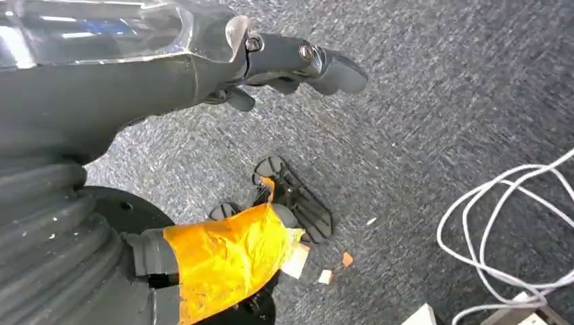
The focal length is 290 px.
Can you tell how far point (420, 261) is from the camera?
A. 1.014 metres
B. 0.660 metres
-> B
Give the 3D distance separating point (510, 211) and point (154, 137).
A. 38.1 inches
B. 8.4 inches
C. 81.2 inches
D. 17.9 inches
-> A
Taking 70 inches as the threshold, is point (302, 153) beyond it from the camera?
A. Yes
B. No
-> B
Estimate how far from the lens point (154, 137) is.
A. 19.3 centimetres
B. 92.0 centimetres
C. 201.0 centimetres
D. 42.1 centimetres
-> B
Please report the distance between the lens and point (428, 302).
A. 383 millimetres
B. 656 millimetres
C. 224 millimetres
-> B
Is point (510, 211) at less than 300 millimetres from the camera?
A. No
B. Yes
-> A
